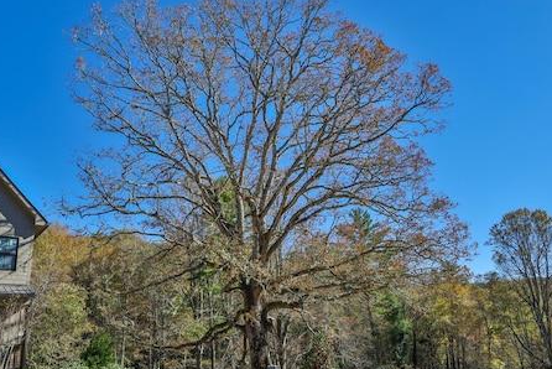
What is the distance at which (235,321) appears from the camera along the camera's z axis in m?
13.7

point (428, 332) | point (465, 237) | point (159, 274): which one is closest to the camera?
point (465, 237)

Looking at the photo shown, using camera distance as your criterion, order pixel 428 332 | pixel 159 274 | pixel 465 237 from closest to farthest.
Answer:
pixel 465 237 < pixel 159 274 < pixel 428 332

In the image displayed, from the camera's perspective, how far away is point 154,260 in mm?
14706

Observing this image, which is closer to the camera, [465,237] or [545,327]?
[465,237]

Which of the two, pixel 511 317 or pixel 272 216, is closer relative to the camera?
pixel 272 216

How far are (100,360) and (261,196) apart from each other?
816 cm

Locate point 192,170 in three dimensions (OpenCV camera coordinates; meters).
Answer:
(-2.73, -0.46, 14.06)

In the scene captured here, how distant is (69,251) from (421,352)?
3006 centimetres

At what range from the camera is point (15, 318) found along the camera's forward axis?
15.6 metres

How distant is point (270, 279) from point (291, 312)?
4591 mm

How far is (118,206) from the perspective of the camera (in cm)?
1271

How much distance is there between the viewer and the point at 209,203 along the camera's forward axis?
567 inches

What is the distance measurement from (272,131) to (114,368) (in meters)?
8.58

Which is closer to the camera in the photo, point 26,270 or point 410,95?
point 410,95

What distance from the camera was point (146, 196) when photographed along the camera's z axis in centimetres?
1295

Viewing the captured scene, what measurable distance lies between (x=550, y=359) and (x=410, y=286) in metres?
22.6

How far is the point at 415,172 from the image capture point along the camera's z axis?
13671 mm

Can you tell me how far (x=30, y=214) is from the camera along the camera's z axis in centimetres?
1803

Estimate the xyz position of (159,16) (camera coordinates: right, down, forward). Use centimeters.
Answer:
(-368, -524, 1365)

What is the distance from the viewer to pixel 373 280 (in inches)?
509

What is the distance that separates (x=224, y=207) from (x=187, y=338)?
10.8 meters

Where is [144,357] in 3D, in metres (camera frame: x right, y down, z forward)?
(-8.75, 11.46, 27.98)
